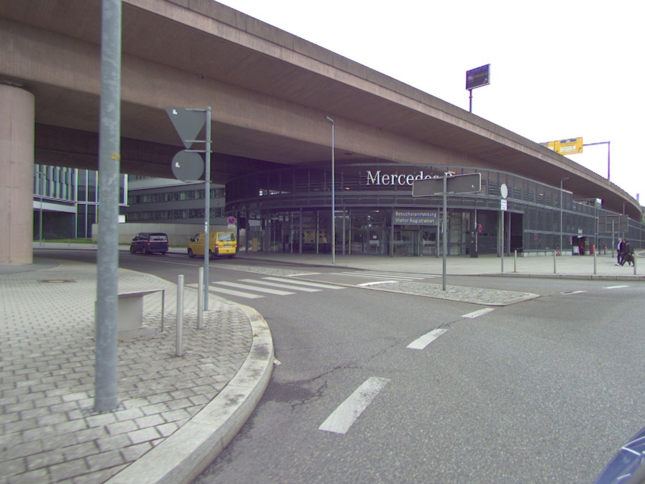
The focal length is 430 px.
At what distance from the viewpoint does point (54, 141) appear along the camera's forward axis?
30910mm

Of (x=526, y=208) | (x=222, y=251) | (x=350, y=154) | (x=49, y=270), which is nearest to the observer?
(x=49, y=270)

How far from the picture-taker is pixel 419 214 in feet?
116

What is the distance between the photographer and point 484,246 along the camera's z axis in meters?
43.6

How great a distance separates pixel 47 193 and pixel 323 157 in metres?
46.6

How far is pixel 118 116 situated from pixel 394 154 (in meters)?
33.5

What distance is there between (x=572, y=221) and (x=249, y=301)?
5173 centimetres

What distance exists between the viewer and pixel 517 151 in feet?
151

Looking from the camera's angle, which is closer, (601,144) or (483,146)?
(483,146)

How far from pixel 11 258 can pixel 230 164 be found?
26.3 m

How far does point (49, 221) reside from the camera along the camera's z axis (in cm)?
6321

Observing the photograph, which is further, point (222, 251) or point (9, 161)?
point (222, 251)

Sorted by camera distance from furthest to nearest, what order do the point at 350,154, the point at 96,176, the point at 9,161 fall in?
the point at 96,176, the point at 350,154, the point at 9,161

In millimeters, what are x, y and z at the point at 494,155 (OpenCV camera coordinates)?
(18150, -8854, 46468)

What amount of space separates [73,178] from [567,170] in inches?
2831

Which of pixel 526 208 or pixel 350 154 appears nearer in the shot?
pixel 350 154

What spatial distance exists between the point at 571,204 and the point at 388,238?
2744 centimetres

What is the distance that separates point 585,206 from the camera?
56194 mm

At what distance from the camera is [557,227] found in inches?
1882

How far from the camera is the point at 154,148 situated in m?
36.3

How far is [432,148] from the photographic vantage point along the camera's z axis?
39.6 m

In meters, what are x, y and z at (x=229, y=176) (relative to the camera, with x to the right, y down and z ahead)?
(-9.83, -6.60, 44.34)

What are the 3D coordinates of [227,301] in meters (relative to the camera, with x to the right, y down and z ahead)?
(-2.15, 1.30, 9.52)
